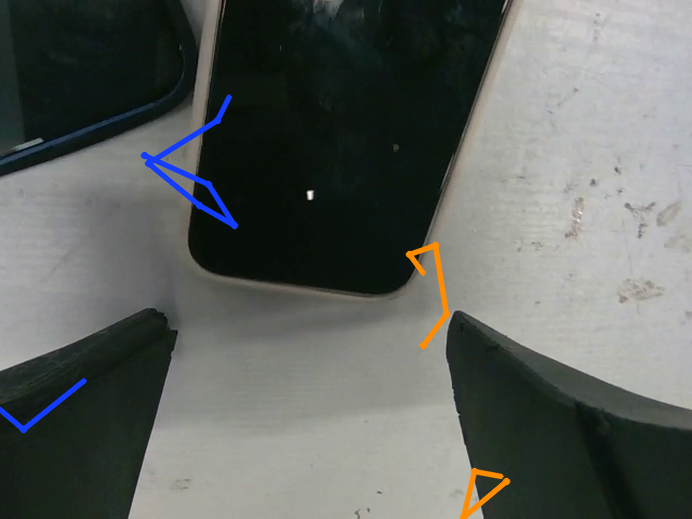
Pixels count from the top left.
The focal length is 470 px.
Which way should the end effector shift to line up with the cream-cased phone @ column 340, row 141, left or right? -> right
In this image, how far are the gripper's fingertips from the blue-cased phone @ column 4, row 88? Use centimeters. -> It's 10 cm.
